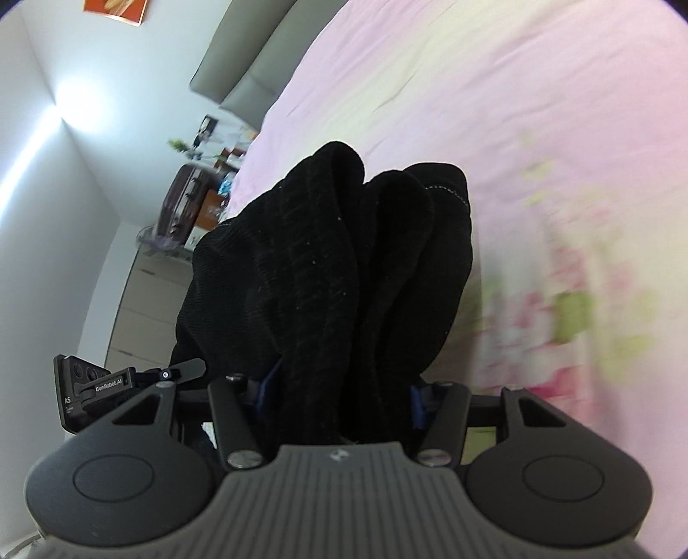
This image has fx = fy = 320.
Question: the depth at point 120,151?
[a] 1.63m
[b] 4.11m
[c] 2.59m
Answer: a

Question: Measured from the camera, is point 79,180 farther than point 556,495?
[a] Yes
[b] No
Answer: a

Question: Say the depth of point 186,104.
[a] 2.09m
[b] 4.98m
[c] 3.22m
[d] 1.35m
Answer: d

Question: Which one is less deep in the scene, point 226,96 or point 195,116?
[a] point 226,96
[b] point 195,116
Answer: a

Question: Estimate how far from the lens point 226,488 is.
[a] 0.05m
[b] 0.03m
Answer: a

